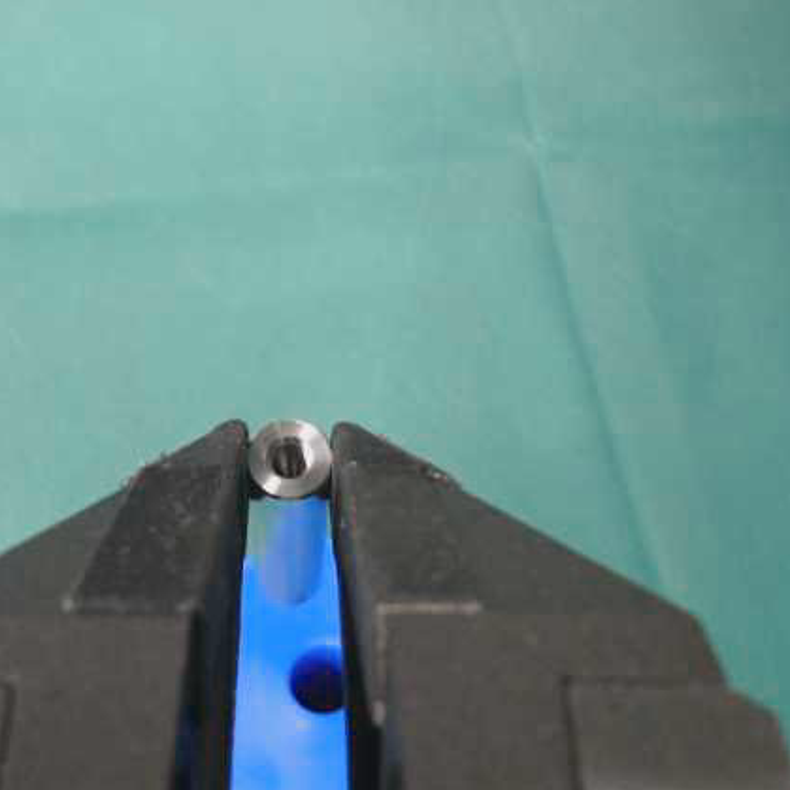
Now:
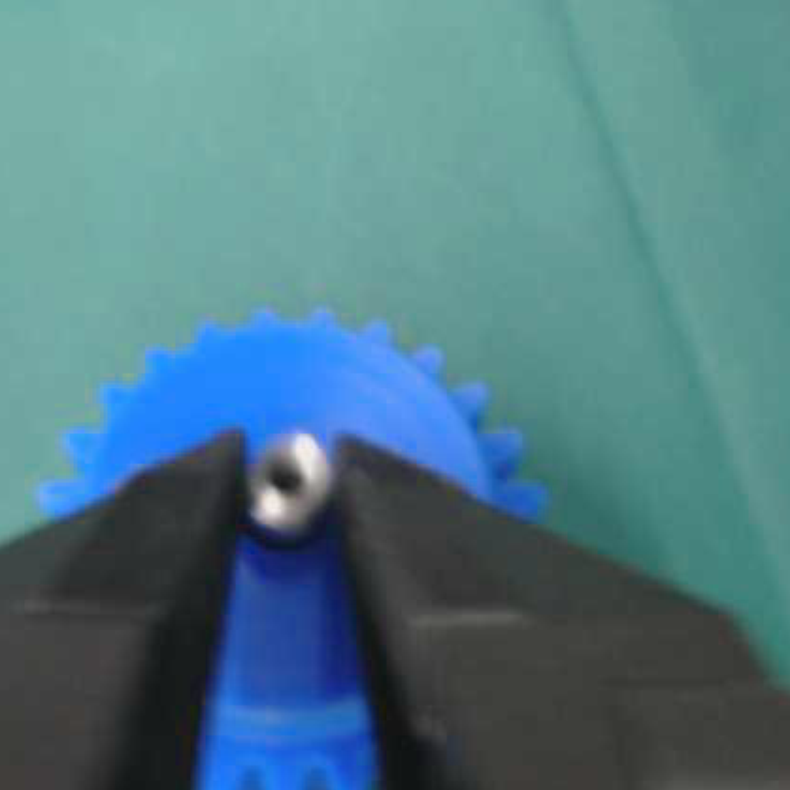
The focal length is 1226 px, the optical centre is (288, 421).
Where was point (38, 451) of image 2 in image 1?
hidden
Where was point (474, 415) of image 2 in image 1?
hidden
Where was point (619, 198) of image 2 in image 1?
[591, 436]
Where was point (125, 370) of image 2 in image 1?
hidden
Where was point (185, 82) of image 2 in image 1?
[257, 319]
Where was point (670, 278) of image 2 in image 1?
[627, 502]
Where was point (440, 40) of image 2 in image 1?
[457, 298]
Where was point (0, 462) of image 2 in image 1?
hidden
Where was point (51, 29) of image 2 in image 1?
[154, 269]
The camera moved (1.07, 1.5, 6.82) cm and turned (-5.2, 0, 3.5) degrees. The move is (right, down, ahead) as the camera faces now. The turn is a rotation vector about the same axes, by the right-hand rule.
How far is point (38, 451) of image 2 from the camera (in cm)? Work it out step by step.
In image 1: hidden, so can't triangulate
Depth ≈ 22.4 cm
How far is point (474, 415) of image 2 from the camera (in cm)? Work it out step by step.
In image 1: hidden, so can't triangulate
Depth ≈ 19.1 cm
